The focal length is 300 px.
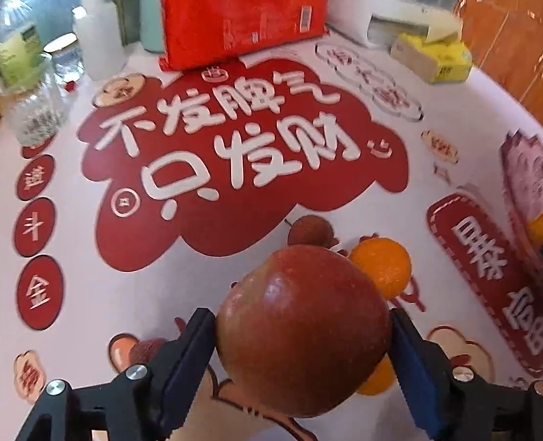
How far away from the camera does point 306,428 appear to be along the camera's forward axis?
15.0 cm

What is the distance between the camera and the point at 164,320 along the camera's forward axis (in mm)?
182

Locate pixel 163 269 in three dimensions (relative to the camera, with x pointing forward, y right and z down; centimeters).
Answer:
(20.2, -7.7, 3.4)

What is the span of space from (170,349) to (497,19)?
2.127m

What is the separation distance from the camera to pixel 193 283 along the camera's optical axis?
0.199 metres

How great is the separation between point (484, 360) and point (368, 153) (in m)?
0.224

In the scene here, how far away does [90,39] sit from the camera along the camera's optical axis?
0.289 metres

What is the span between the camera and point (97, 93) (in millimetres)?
320

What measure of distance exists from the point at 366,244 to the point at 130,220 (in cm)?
18.0

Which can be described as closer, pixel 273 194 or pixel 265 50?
pixel 273 194

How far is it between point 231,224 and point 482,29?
2.061m

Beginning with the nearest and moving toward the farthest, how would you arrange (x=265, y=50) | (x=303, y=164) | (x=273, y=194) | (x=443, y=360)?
1. (x=443, y=360)
2. (x=273, y=194)
3. (x=303, y=164)
4. (x=265, y=50)

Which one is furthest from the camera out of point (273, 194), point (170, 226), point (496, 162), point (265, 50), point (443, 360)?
point (265, 50)

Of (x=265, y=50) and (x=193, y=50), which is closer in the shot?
(x=193, y=50)

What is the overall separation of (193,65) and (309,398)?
1.244 ft

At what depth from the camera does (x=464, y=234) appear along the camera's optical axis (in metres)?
0.243

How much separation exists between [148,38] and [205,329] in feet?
1.432

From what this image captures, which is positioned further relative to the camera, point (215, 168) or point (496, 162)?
point (496, 162)

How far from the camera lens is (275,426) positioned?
0.151 meters

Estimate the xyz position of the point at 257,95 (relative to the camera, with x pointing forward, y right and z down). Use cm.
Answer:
(32.5, -1.8, -14.4)

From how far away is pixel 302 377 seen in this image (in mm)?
87

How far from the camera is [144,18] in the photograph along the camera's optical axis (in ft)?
1.095

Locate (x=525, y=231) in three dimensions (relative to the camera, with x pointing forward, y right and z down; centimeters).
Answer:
(16.8, 19.3, 0.5)
